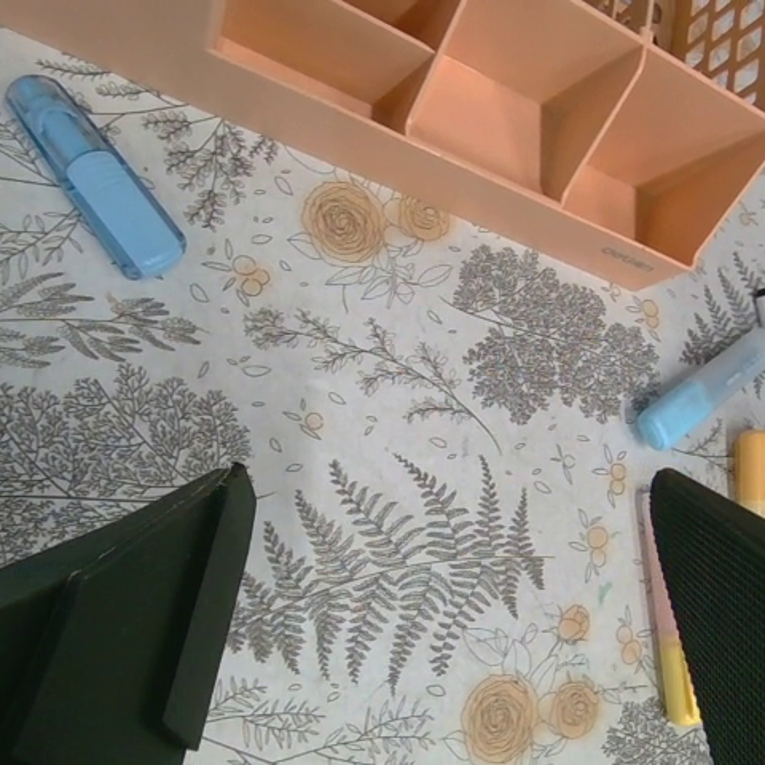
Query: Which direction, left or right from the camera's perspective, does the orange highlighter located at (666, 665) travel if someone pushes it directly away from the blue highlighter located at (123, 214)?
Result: right
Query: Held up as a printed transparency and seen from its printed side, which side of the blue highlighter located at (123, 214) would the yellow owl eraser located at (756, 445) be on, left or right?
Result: right
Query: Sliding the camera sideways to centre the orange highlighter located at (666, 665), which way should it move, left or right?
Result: right
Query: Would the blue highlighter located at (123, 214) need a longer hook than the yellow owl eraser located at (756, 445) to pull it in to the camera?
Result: no
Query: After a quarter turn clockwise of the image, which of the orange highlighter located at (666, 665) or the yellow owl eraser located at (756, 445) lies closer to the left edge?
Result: the orange highlighter
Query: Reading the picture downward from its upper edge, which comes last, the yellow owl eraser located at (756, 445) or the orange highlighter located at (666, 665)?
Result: the orange highlighter
